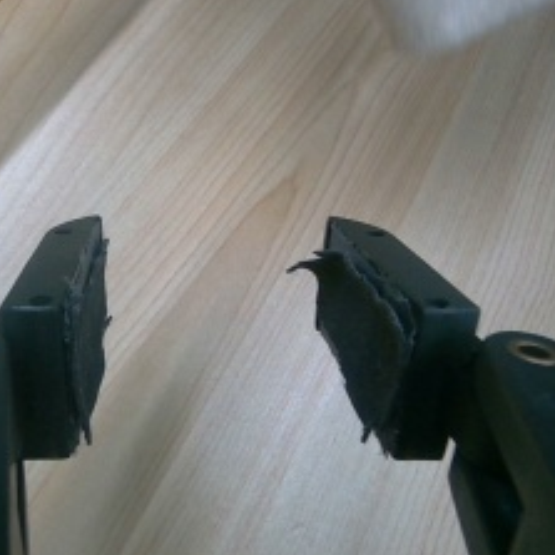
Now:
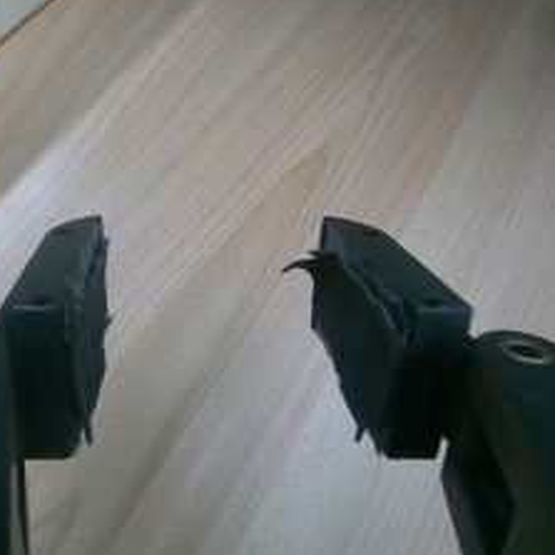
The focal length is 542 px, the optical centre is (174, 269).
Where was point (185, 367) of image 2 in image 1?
[145, 435]
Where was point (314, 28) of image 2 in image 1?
[282, 38]
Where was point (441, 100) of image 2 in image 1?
[419, 116]
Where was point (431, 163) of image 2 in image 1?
[410, 187]
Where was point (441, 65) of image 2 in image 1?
[419, 76]
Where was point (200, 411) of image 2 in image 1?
[162, 486]
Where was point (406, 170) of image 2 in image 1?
[383, 196]
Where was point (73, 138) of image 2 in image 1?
[17, 175]
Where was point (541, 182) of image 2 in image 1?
[525, 204]
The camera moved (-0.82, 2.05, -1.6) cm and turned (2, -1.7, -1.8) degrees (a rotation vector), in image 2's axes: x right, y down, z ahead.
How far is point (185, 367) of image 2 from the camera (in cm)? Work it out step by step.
Match in image 1: (145, 435)
Lens distortion: small
Corrected for the turn = (145, 435) rotated by (-2, 1.7, 1.8) degrees = (155, 455)
Disparity in y = 455 - 367 = 88 px
Pixels from centre = 455 - 269 = 186 px
Depth = (focal length * move down - pixels from centre * move ahead) / disparity = (542 * 2.05 - 186 * (-1.6)) / 88 = (1111.1 - (-297.6)) / 88 = 1408.7 / 88 = 16.0 cm
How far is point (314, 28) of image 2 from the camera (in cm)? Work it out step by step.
Match in image 1: (282, 38)
Lens distortion: small
Corrected for the turn = (282, 38) rotated by (-2, 1.7, 1.8) degrees = (304, 62)
Disparity in y = 62 - 28 = 34 px
Pixels from centre = 62 - 269 = -207 px
Depth = (focal length * move down - pixels from centre * move ahead) / disparity = (542 * 2.05 - (-207) * (-1.6)) / 34 = (1111.1 - 331.2) / 34 = 779.9 / 34 = 22.9 cm
